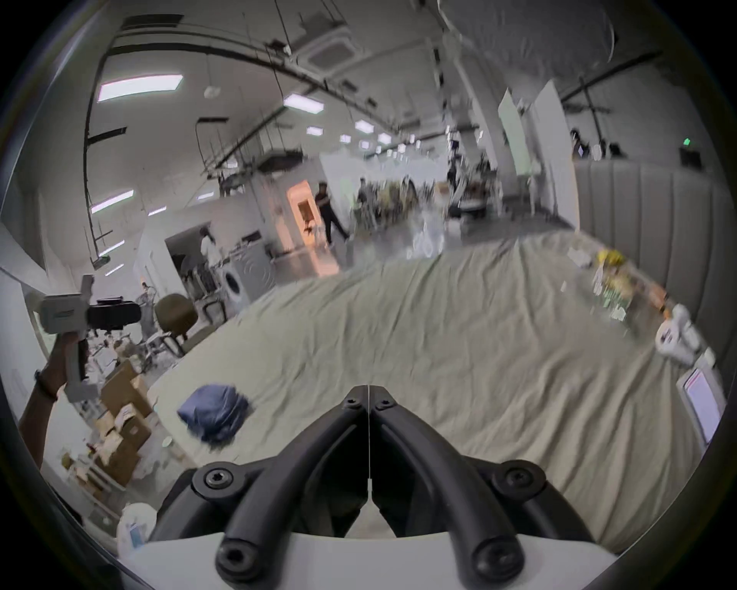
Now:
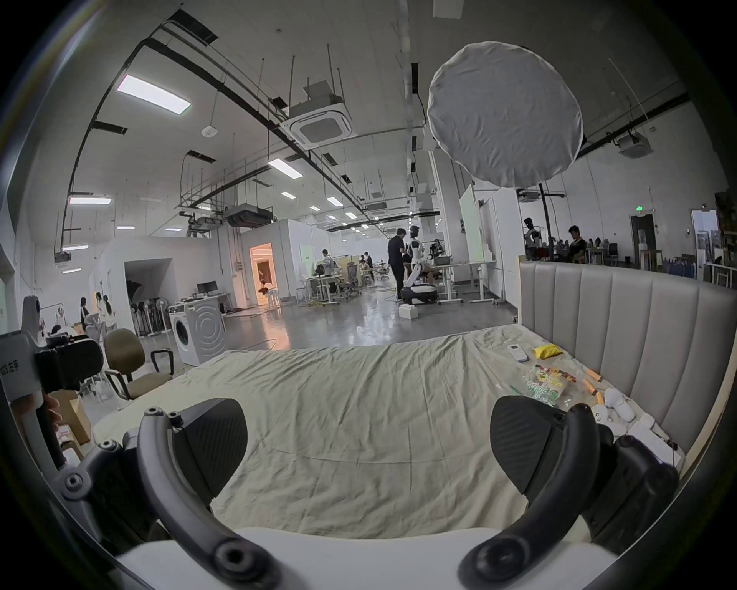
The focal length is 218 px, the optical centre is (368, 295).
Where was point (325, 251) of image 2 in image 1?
[363, 180]
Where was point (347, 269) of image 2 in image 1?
[390, 193]
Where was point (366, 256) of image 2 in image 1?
[408, 179]
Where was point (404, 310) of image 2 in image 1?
[453, 228]
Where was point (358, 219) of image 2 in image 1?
[393, 142]
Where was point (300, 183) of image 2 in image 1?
[324, 116]
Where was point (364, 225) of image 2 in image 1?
[401, 147]
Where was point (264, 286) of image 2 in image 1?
[308, 225]
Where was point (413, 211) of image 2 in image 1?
[450, 125]
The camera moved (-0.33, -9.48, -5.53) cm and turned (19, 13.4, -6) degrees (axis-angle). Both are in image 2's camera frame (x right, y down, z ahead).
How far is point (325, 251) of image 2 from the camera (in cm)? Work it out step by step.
Match in image 1: (363, 180)
Lens distortion: too large to triangulate
Depth by eye ≈ 717.0 cm
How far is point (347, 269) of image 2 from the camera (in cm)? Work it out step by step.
Match in image 1: (390, 193)
Lens distortion: small
With the camera's turn undone = (390, 193) rotated by (-19, -13.4, 6) degrees = (345, 272)
Shift in y = 272 − 269 = 3 px, too small to triangulate
Depth by eye ≈ 661.6 cm
